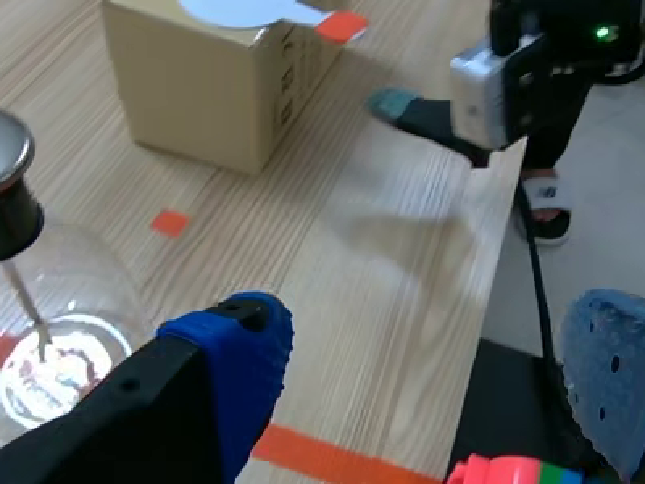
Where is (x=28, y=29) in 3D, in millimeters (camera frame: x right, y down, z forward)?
(-231, -167, 535)

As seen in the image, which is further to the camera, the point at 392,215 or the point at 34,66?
the point at 34,66

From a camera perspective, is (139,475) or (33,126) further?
(33,126)

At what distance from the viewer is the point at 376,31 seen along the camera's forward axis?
1.855 feet

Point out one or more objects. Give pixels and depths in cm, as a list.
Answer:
- green light [602,34]: 29.5 cm
- white block [502,78]: 26.7 cm

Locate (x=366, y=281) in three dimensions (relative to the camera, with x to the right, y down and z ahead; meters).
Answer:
(0.028, 0.025, 0.388)

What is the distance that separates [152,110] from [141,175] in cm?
4.3

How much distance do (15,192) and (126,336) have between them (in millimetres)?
92

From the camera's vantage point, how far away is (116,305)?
292mm

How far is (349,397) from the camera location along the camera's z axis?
0.337m

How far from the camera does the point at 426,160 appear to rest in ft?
1.512

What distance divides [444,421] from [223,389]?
242mm

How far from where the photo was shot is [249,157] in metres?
0.431

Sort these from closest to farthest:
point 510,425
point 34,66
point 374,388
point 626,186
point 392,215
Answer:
point 374,388
point 392,215
point 34,66
point 510,425
point 626,186

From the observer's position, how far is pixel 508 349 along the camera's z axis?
0.599m

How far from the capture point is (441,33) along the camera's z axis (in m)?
0.569

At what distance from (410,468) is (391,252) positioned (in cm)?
14.2

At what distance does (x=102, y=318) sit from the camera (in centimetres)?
28.6
